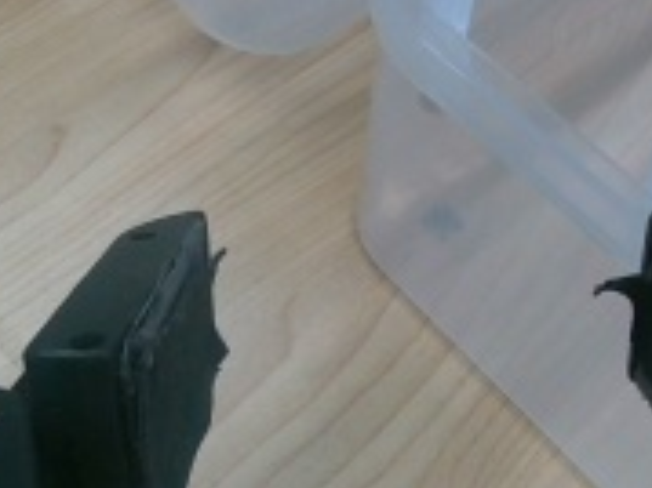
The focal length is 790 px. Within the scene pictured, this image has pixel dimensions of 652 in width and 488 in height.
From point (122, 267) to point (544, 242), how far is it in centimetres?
11.9

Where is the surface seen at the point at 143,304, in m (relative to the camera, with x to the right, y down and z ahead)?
(-0.019, 0.006, 0.084)

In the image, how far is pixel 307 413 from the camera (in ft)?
0.719

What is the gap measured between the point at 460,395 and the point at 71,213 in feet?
0.427

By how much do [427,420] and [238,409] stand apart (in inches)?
2.09

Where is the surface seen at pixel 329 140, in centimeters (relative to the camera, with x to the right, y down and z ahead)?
(0.2, -3.4, 26.7)

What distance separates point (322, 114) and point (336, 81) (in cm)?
1.6

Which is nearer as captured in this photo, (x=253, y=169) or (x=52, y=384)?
(x=52, y=384)

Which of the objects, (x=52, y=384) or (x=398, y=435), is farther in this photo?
(x=398, y=435)

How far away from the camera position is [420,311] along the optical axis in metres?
0.238

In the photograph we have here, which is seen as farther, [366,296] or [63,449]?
[366,296]

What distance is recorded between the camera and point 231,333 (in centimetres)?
23.0

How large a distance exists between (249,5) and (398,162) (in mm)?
116

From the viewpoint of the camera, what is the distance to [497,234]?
19.3 cm

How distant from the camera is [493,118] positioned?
15.2cm

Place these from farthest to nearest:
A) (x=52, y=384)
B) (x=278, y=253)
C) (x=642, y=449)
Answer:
(x=278, y=253) > (x=642, y=449) > (x=52, y=384)

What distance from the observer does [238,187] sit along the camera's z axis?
0.256 m

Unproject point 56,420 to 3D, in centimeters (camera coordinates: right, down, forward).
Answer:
(-2.6, 1.7, 7.6)

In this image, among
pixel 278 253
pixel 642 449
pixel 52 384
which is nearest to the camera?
pixel 52 384

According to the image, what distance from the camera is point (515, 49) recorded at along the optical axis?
29.2cm

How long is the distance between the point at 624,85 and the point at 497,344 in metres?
0.126

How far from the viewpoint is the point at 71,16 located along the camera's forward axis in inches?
11.31

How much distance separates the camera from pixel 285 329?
232mm
